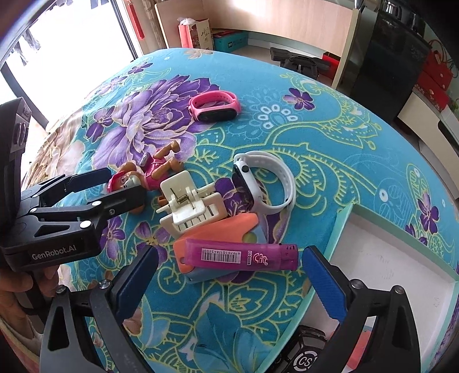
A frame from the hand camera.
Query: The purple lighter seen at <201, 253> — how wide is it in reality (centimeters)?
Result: It's about 1.9 centimeters across.
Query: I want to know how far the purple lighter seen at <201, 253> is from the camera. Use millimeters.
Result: That's 112 millimeters.
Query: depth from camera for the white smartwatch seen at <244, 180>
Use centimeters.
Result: Looks like 13.0 centimeters.
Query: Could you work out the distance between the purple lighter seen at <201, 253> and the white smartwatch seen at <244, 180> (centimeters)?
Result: Approximately 6.0 centimeters.
